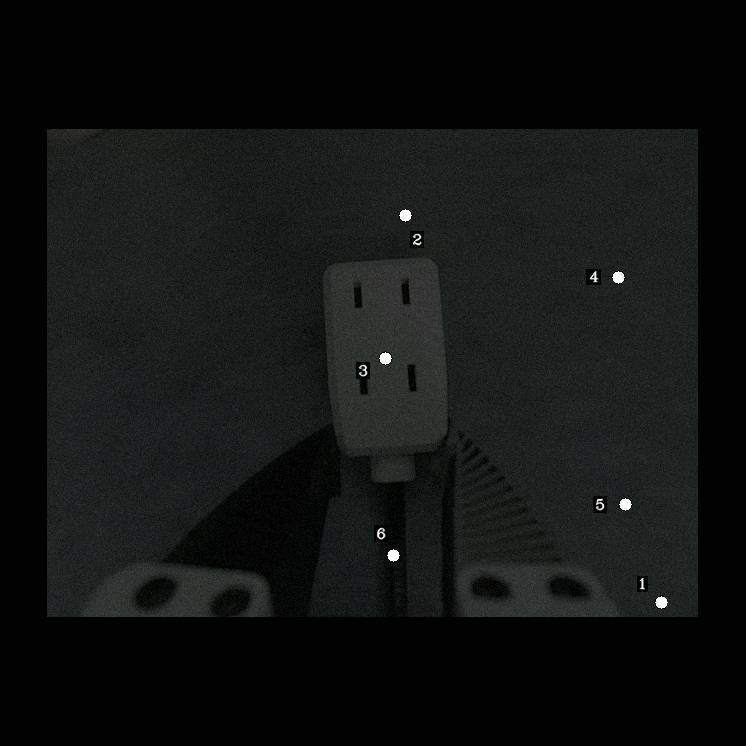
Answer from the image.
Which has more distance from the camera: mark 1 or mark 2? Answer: Mark 2.
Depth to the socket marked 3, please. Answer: 12.1cm.
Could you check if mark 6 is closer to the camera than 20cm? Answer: Yes.
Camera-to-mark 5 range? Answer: 14.3cm.
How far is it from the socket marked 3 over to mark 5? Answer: 9.0cm.
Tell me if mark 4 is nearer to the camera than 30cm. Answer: Yes.
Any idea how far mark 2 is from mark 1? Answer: 14.9cm.
